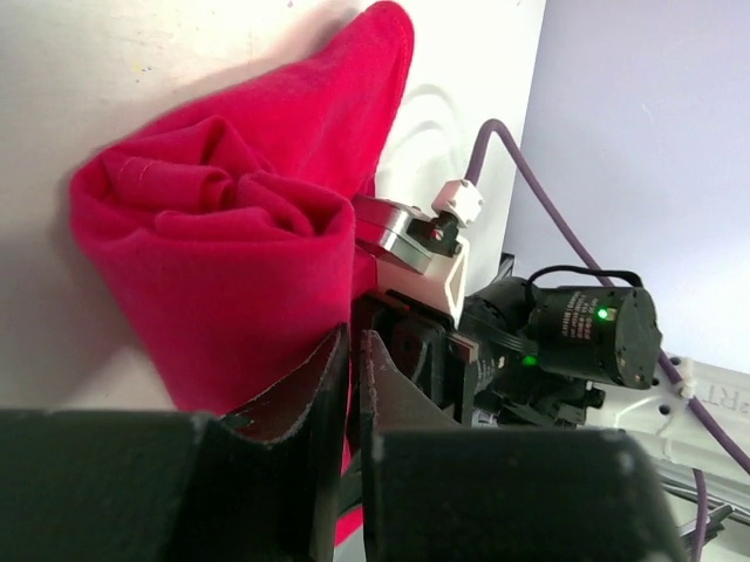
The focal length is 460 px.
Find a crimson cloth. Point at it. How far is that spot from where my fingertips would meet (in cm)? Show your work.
Where the fingertips would meet: at (354, 338), depth: about 14.9 cm
Crimson cloth: at (212, 219), depth: about 11.5 cm
Ahead = object depth - fingertip depth = 11.5 - 14.9 = -3.4 cm
Right of the fingertips: about -3.4 cm
Down from the fingertips: about -3.4 cm
Total distance = sqrt(ahead^2 + right^2 + down^2) = sqrt((-3.4)^2 + (-3.4)^2 + (-3.4)^2) = 5.9 cm
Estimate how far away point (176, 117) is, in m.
0.136
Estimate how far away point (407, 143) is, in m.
0.303
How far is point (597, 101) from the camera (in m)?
0.611
